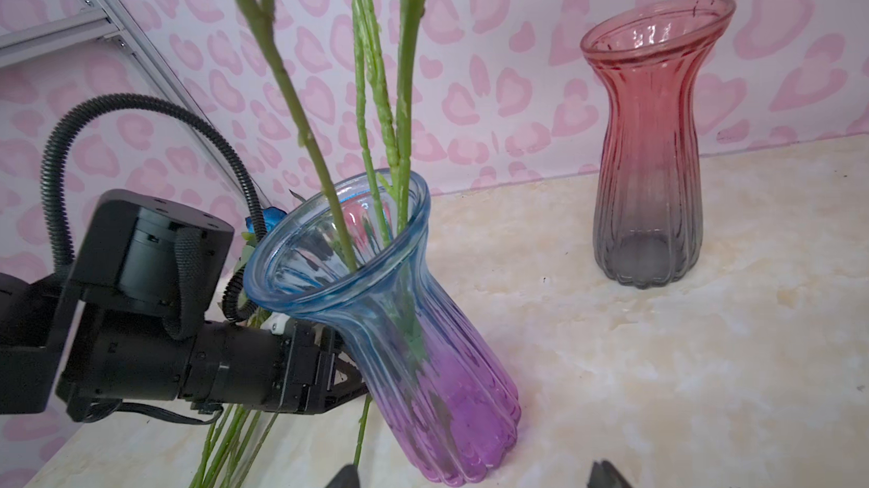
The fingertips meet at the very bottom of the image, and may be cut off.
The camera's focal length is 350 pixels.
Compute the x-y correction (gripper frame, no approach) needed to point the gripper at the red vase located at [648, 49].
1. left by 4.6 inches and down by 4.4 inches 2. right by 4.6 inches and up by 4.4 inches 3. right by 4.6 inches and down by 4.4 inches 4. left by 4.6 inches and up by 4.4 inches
2
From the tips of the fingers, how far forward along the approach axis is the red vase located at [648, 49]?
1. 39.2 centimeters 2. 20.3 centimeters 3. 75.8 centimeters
2
